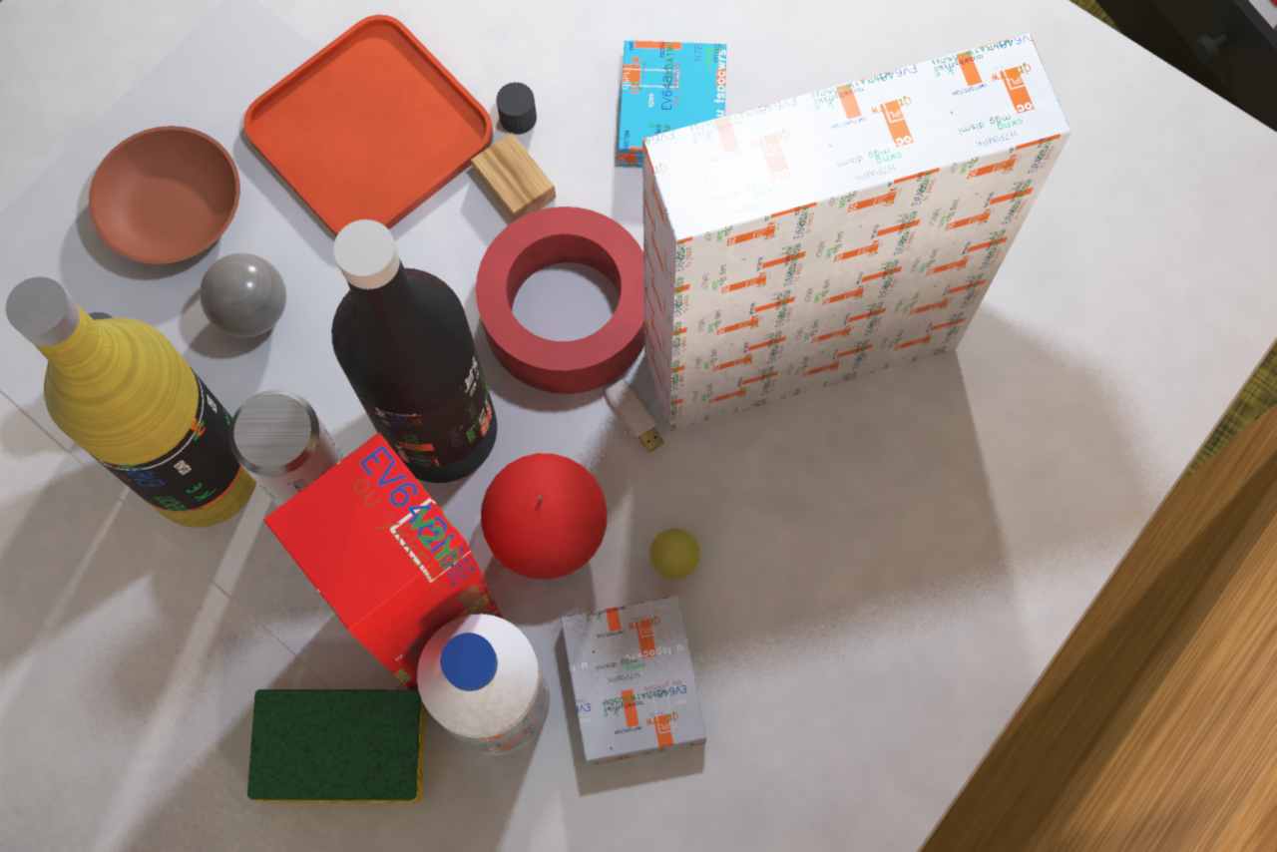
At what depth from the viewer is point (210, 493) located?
3.288 feet

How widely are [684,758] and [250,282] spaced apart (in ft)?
1.365

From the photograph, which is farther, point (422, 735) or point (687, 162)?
point (422, 735)

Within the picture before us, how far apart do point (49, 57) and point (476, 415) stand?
453 mm

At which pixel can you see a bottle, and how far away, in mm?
(484,684), 868 mm

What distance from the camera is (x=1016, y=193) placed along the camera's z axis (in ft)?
2.774

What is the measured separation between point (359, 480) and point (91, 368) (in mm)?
151

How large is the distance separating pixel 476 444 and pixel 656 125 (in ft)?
0.864

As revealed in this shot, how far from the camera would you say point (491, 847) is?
39.16 inches

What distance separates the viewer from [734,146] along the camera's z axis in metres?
0.788

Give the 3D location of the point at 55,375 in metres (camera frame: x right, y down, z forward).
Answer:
(-0.307, -0.026, 0.843)

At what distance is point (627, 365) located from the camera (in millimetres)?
1078

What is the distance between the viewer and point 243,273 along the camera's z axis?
1.048m

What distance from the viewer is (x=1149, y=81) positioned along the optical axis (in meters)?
1.149

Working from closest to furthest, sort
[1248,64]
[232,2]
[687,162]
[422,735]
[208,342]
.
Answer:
1. [687,162]
2. [422,735]
3. [208,342]
4. [232,2]
5. [1248,64]

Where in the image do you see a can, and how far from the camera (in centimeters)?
(281, 443), 93.2 centimeters

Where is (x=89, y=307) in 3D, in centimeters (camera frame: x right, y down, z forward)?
(-37.7, -8.1, 110.2)

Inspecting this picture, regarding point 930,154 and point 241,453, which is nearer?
point 930,154

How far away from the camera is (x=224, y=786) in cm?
100.7
